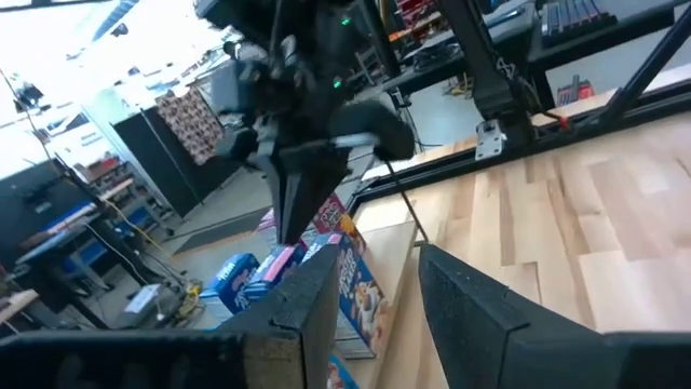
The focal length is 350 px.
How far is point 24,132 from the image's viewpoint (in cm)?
386.1

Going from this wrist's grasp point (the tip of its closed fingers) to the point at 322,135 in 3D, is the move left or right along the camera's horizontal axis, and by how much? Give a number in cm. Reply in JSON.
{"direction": "left", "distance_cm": 3.1}

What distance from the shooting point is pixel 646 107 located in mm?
552

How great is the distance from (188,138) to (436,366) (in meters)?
6.103

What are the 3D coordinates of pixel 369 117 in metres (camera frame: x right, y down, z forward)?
(0.013, -0.051, 0.222)

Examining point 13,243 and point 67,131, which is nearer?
point 13,243

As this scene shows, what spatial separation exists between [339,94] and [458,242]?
338 millimetres

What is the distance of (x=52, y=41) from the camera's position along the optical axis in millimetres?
3973

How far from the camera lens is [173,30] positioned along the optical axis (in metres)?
5.066

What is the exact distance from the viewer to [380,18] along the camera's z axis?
108.3 centimetres

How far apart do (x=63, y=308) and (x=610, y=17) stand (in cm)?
392.5

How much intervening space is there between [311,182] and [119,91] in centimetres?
583.7

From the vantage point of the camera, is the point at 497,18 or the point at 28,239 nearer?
the point at 497,18

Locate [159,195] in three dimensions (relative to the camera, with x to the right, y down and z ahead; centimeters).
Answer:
(-286.7, -4.2, 526.8)

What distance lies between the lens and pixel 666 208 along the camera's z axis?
0.400 meters

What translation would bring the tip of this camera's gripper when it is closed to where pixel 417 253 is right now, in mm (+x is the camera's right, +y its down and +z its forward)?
(99, 69, 448)

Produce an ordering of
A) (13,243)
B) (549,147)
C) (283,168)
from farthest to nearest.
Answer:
(13,243)
(549,147)
(283,168)

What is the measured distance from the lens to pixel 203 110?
19.561 feet

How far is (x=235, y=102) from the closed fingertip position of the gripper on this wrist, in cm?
17.8

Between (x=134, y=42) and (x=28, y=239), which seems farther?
(x=134, y=42)

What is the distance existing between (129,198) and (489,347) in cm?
577.3

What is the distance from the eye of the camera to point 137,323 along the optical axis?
2.857 meters

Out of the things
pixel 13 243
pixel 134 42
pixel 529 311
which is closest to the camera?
pixel 529 311

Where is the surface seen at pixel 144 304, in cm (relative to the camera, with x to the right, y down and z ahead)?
(-175.1, 91.0, 297.0)

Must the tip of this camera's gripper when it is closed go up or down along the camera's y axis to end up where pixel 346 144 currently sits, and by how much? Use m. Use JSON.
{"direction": "up", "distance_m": 0.055}

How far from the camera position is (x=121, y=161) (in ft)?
16.018

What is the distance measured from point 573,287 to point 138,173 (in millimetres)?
5803
